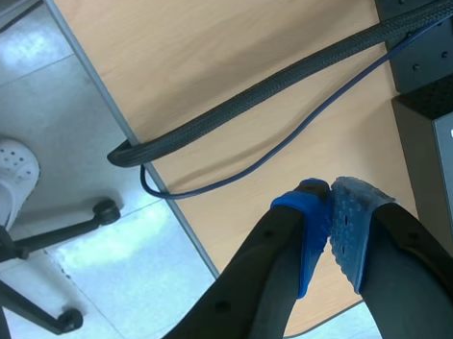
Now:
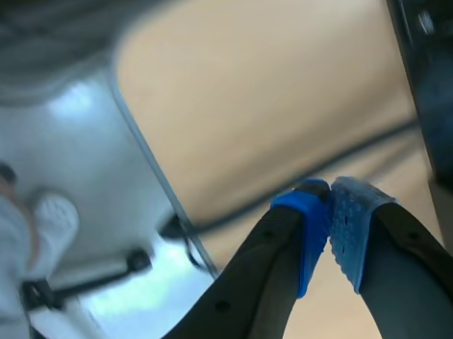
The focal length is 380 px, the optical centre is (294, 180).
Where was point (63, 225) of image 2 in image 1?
[22, 173]
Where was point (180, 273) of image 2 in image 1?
[151, 222]
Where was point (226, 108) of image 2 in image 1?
[172, 13]
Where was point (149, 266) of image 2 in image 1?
[117, 215]
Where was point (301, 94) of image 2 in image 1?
[256, 0]
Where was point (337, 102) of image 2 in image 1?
[295, 10]
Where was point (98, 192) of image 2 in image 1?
[58, 139]
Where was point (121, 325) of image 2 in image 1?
[92, 274]
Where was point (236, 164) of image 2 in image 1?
[186, 79]
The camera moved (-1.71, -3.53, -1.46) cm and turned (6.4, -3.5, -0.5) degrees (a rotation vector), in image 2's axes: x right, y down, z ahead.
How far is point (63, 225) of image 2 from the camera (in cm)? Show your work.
In image 1: (22, 173)
Lens distortion: small
Corrected for the turn = (22, 173) rotated by (-6.4, 3.5, 0.5) degrees = (55, 213)
Parallax in y = 213 - 225 = -12 px
Pixels from centre = 213 - 180 = 33 px
Depth = (focal length * move down - pixels from centre * move ahead) / parallax = (380 * (-3.53) - 33 * (-1.46)) / (-12) = (-1341.4 - (-48.18)) / (-12) = -1293.22 / (-12) = 107.8 cm
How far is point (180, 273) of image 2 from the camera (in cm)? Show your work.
In image 1: (151, 222)
Lens distortion: small
Corrected for the turn = (151, 222) rotated by (-6.4, 3.5, 0.5) degrees = (174, 263)
Parallax in y = 263 - 273 = -10 px
Pixels from centre = 263 - 180 = 83 px
Depth = (focal length * move down - pixels from centre * move ahead) / parallax = (380 * (-3.53) - 83 * (-1.46)) / (-10) = (-1341.4 - (-121.18)) / (-10) = -1220.22 / (-10) = 122.0 cm
